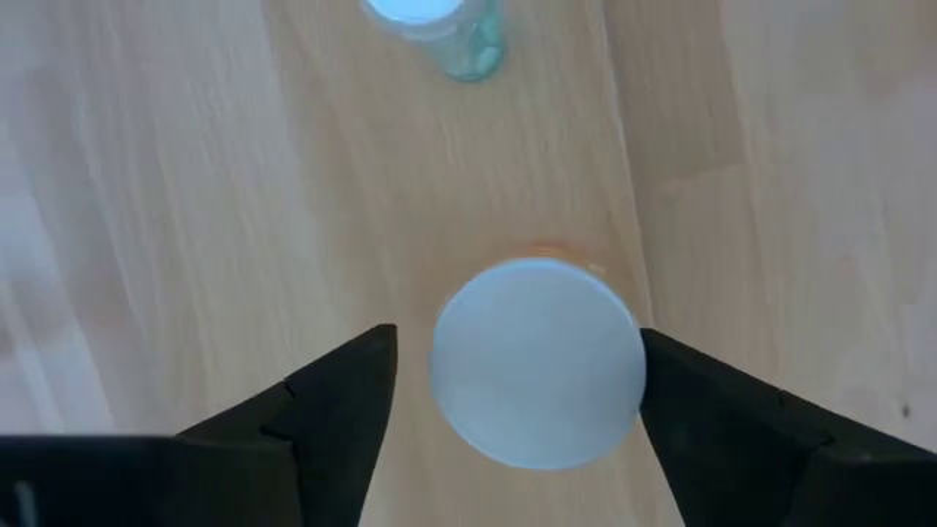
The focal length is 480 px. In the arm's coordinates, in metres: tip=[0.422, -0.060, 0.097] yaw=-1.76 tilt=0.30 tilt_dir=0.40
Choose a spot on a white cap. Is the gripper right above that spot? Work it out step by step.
White cap: pixel (538, 363)
Going straight down, the gripper lands at: (516, 350)
Gap right in the image ≈ 0.006 m
Gap up in the image ≈ 0.001 m
Image right, in the arm's axes = (cos(yaw), sin(yaw)) = (cos(-1.76), sin(-1.76)) = (-0.188, -0.982)
Image up, in the arm's axes = (-sin(yaw), cos(yaw)) = (0.982, -0.188)
Move = gap right * image right + gap up * image up = 0.006 * (-0.188, -0.982) + 0.001 * (0.982, -0.188) = (0.000, -0.006) m
Target = tip + move = (0.422, -0.060) + (0.000, -0.006) = (0.422, -0.066) m
Length of the move = sqrt(0.000^2 + (-0.006)^2) = 0.006 m
Lined up (within 0.02 m)? 0.006 < 0.02, so yes
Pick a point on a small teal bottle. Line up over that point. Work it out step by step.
Small teal bottle: pixel (444, 30)
Going straight down, the gripper lands at: (516, 350)
Gap right in the image ≈ -0.016 m
Gap up in the image ≈ 0.072 m
Image right, in the arm's axes = (cos(yaw), sin(yaw)) = (cos(-1.76), sin(-1.76)) = (-0.188, -0.982)
Image up, in the arm's axes = (-sin(yaw), cos(yaw)) = (0.982, -0.188)
Move = gap right * image right + gap up * image up = -0.016 * (-0.188, -0.982) + 0.072 * (0.982, -0.188) = (0.074, 0.002) m
Target = tip + move = (0.422, -0.060) + (0.074, 0.002) = (0.496, -0.058) m
Length of the move = sqrt(0.074^2 + 0.002^2) = 0.074 m
Lined up before moving (within 0.02 m)? 0.074 >= 0.02, so no
